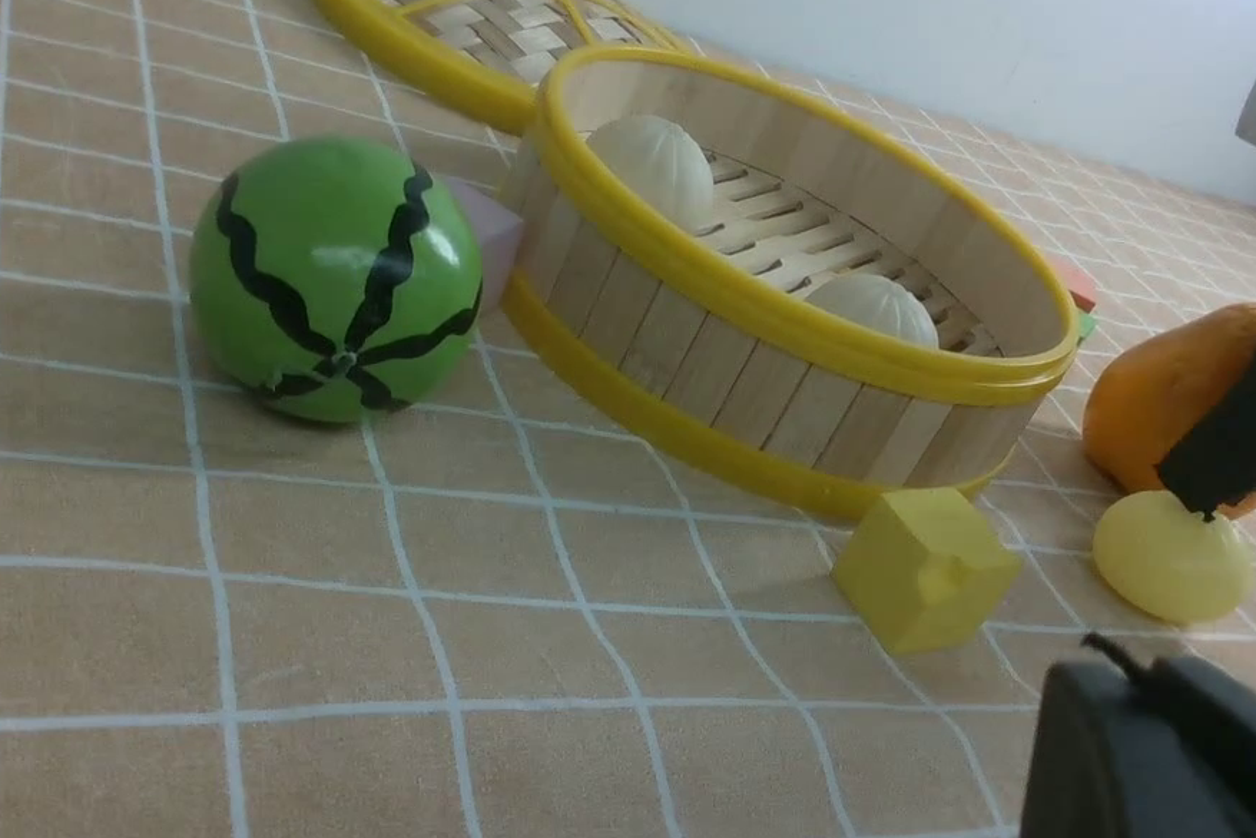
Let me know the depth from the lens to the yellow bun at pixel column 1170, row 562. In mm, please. 445mm.
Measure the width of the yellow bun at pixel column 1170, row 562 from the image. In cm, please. 3.9cm.
